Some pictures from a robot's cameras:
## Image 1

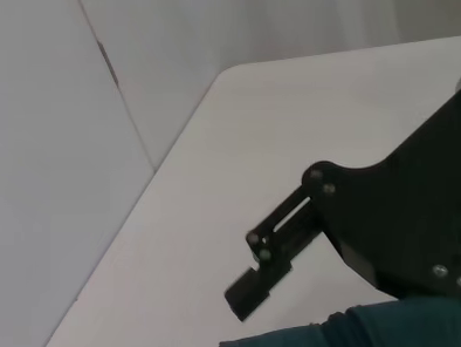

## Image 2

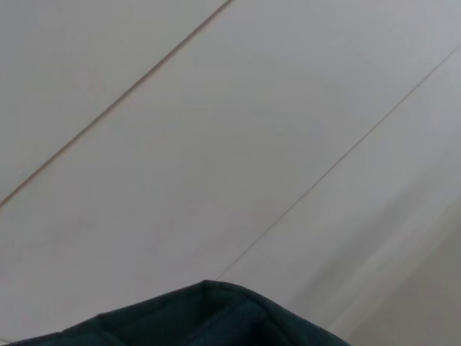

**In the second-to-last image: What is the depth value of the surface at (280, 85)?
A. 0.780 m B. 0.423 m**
A

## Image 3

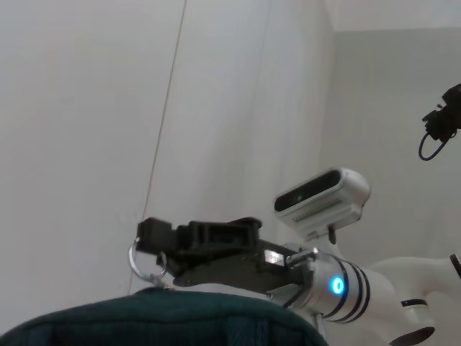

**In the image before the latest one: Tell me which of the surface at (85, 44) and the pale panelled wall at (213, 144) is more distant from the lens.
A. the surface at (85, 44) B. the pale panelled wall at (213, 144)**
B

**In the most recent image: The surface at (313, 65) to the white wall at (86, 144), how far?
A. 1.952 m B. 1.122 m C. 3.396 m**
B

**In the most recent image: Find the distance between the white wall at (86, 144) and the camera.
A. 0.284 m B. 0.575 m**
B

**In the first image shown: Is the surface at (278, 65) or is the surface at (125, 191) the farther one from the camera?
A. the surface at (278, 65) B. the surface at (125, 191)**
A

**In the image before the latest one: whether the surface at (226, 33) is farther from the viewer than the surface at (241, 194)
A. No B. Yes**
A

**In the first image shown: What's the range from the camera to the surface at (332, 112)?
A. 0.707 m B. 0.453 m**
A

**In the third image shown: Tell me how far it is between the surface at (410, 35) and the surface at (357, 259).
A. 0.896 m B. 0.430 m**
A

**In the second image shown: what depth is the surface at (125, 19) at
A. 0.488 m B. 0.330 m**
B

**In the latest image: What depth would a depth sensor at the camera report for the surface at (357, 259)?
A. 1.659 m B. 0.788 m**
A

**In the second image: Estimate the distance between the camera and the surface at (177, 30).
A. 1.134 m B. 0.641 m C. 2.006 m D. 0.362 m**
D

